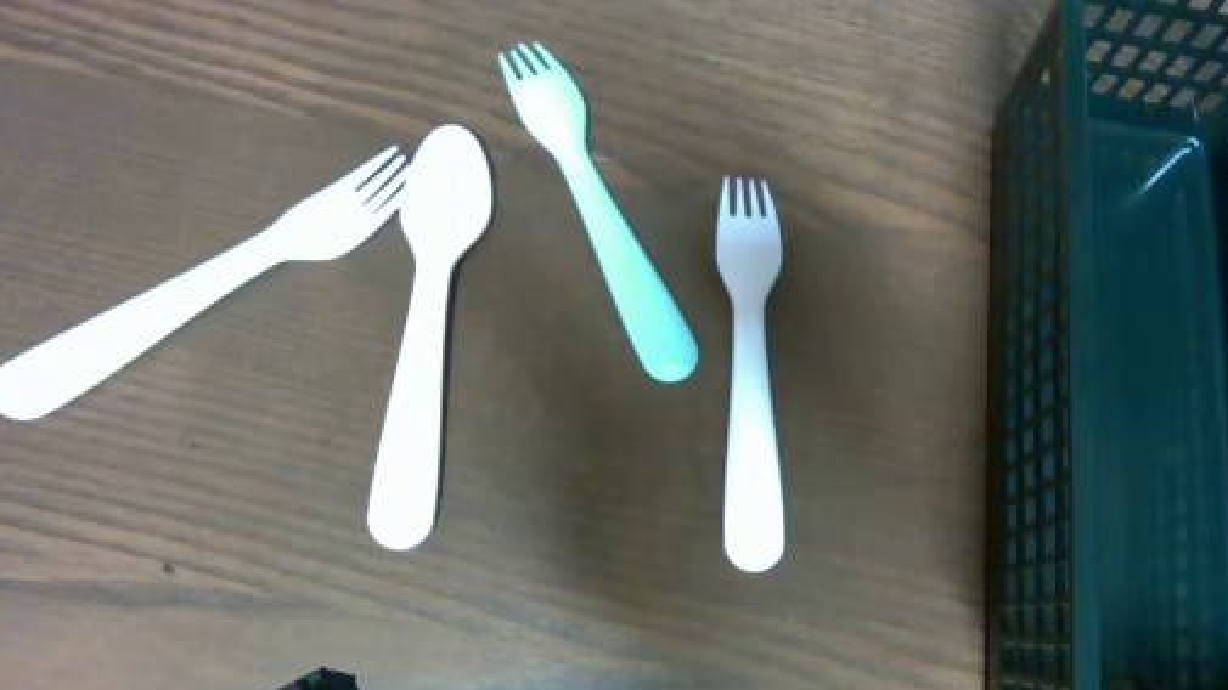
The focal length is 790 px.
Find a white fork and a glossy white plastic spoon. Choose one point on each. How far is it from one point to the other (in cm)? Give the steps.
White fork: pixel (750, 244), depth ~ 31.5 cm
Glossy white plastic spoon: pixel (446, 202), depth ~ 30.3 cm
Difference in the image plane ~ 11.8 cm
Depth difference = 31.5 - 30.3 = 1.2 cm
Straight-line distance = sqrt(difference in the image plane**2 + depth difference**2) = sqrt(11.8**2 + 1.2**2) = 11.9 cm
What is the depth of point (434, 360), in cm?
29.2
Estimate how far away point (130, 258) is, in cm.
28.8
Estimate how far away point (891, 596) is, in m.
0.292
